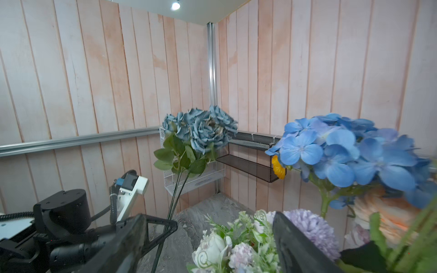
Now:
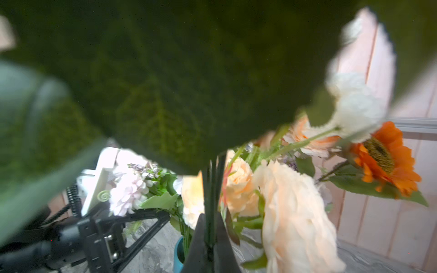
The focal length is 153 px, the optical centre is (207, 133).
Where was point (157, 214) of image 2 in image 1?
moved
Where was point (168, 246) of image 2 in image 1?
out of view
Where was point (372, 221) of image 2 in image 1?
out of view
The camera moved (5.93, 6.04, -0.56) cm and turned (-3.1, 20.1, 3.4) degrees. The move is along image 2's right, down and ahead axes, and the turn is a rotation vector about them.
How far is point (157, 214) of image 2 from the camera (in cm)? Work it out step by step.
In image 1: it moved, so can't triangulate
Depth ≈ 19.2 cm
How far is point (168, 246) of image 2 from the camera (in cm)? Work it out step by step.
In image 1: out of view, so can't triangulate
Depth ≈ 50.6 cm
